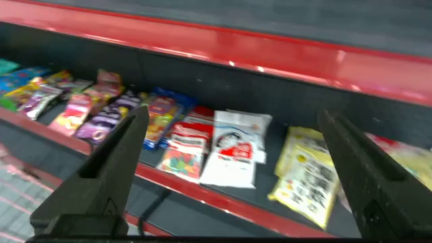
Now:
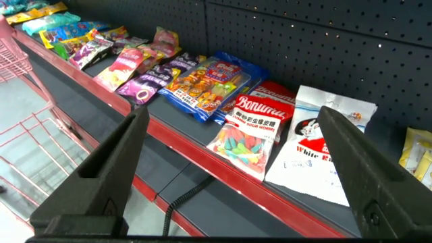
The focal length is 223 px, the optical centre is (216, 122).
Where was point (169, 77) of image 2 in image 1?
[118, 115]
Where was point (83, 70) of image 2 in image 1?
[36, 120]
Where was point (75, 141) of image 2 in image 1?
[33, 181]
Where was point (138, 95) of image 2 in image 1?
[95, 136]
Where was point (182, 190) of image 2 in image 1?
[147, 203]
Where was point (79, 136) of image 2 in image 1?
[35, 175]
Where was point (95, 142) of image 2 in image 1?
[54, 178]
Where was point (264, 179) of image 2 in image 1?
[199, 182]
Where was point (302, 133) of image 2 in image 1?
[219, 145]
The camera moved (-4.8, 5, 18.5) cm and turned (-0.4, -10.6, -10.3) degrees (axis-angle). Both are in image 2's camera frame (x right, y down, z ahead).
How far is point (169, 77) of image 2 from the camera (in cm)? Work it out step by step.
In image 1: (118, 115)
Lens distortion: small
With the camera's turn undone = (118, 115) rotated by (0.4, 10.6, 10.3) degrees = (167, 101)
Shift in y = 101 - 77 = 24 px
Pixels from centre = 101 - 122 = -21 px
Depth = (focal length * move down - pixels from centre * move ahead) / shift = (223 * 5 - (-21) * 18.5) / 24 = (1115 - (-388.5)) / 24 = 1503.5 / 24 = 62.6 cm
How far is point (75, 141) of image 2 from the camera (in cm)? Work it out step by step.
In image 1: (33, 181)
Lens distortion: small
With the camera's turn undone = (33, 181) rotated by (0.4, 10.6, 10.3) degrees = (87, 146)
Shift in x = 87 - 75 = 12 px
Pixels from centre = 87 - 216 = -129 px
Depth = (focal length * move right - pixels from centre * move ahead) / shift = (223 * (-4.8) - (-129) * 18.5) / 12 = (-1070.4 - (-2386.5)) / 12 = 1316.1 / 12 = 109.7 cm
